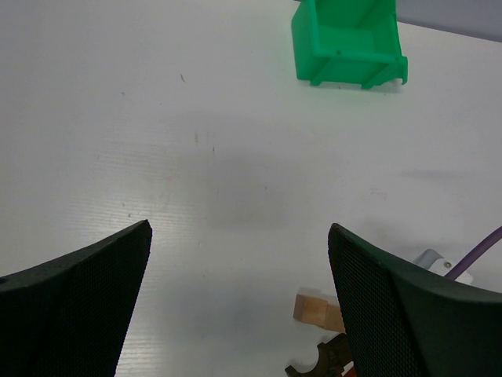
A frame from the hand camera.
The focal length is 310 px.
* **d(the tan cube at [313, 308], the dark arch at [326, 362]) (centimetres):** 7
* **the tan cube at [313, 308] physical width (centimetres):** 4
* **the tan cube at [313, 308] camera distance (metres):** 0.37
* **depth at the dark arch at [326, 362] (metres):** 0.36
